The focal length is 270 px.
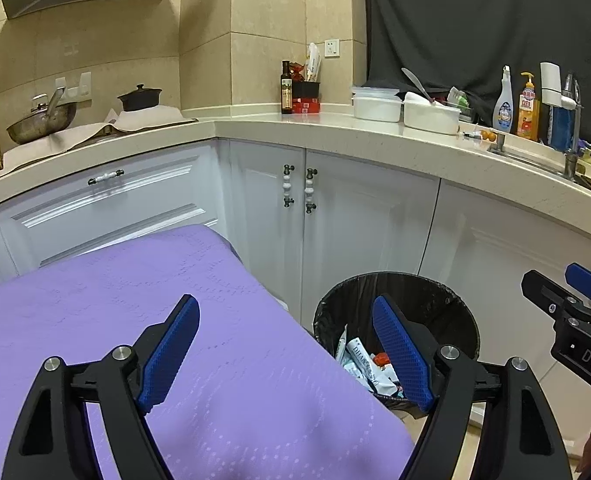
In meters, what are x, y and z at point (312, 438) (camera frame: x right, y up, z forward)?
(0.015, -0.163, 0.175)

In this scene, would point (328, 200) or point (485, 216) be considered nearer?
point (485, 216)

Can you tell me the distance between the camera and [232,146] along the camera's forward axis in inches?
33.26

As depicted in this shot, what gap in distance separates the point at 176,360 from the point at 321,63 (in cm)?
132.9

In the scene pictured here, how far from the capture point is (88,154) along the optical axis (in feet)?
1.830

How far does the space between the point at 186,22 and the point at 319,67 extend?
0.732m

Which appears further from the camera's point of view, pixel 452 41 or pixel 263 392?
pixel 452 41

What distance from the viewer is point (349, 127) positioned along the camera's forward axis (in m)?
0.522

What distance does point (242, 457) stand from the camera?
158mm

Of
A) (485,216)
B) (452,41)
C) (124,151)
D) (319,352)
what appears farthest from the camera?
(452,41)

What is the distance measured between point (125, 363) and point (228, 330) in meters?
0.227

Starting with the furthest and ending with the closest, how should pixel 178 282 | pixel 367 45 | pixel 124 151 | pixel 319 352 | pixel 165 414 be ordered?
pixel 367 45
pixel 124 151
pixel 178 282
pixel 319 352
pixel 165 414

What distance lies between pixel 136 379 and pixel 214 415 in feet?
0.558

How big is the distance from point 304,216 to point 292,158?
16.3cm

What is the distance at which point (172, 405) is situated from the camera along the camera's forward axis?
0.191 meters

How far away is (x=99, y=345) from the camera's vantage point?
9.25 inches

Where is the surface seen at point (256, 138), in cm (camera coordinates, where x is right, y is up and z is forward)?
(-11.0, 28.9, 72.4)

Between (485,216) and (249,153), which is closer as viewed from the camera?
(485,216)

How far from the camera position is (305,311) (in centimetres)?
90.5

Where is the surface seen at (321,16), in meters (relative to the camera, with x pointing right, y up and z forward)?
(0.134, 1.060, 0.949)

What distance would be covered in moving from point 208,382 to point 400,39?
50.00 inches

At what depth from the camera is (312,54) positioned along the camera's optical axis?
1.003m

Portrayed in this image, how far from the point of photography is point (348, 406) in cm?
20.3
